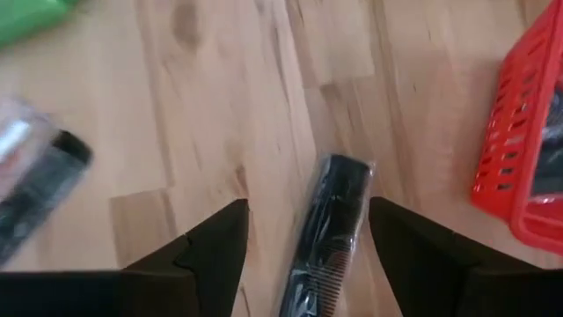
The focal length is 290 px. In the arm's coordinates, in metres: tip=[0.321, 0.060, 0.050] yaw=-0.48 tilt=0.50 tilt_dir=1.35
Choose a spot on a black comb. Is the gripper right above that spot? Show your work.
Black comb: at (321, 231)
Going straight down, the gripper lands at: (318, 202)
Error right in the image: about 0.002 m
Error up in the image: about -0.016 m
Image right, in the arm's axes = (cos(yaw), sin(yaw)) = (cos(-0.48), sin(-0.48)) = (0.887, -0.462)
Image up, in the arm's axes = (-sin(yaw), cos(yaw)) = (0.462, 0.887)
Move = error right * image right + error up * image up = 0.002 * (0.887, -0.462) + (-0.016) * (0.462, 0.887) = (-0.006, -0.015) m
New position = tip + move = (0.321, 0.060) + (-0.006, -0.015) = (0.315, 0.045) m
Length of the move = sqrt((-0.006)^2 + (-0.015)^2) = 0.016 m
Lined up (within 0.02 m)? 0.016 < 0.02, so yes
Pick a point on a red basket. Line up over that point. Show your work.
Red basket: at (528, 167)
Going straight down, the gripper lands at: (318, 202)
Error right in the image: about 0.083 m
Error up in the image: about 0.015 m
Image right, in the arm's axes = (cos(yaw), sin(yaw)) = (cos(-0.48), sin(-0.48)) = (0.887, -0.462)
Image up, in the arm's axes = (-sin(yaw), cos(yaw)) = (0.462, 0.887)
Move = error right * image right + error up * image up = 0.083 * (0.887, -0.462) + 0.015 * (0.462, 0.887) = (0.081, -0.025) m
New position = tip + move = (0.321, 0.060) + (0.081, -0.025) = (0.402, 0.035) m
Length of the move = sqrt(0.081^2 + (-0.025)^2) = 0.085 m
Lined up before the move (within 0.02 m)? 0.085 >= 0.02, so no
